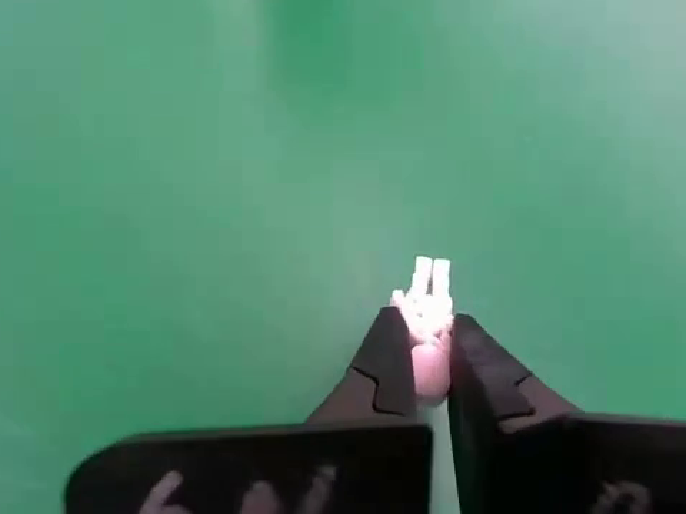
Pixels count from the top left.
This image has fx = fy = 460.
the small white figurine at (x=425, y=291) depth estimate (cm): 11.8
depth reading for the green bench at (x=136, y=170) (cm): 15.1
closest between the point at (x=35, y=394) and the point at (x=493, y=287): point at (x=35, y=394)
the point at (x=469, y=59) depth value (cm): 19.1
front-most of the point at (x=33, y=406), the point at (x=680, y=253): point at (x=33, y=406)
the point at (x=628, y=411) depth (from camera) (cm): 12.2
